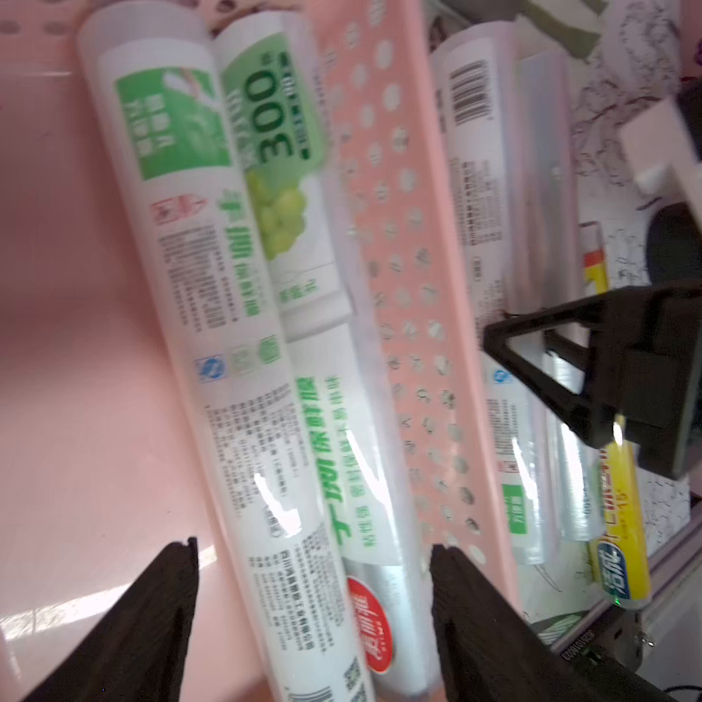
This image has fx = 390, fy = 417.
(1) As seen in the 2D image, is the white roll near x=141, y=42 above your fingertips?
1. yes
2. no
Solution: 1.
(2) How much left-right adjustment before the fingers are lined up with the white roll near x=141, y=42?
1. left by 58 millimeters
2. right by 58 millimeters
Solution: 1.
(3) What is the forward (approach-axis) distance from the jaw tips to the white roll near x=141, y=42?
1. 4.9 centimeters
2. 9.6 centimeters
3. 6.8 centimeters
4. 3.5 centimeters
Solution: 2.
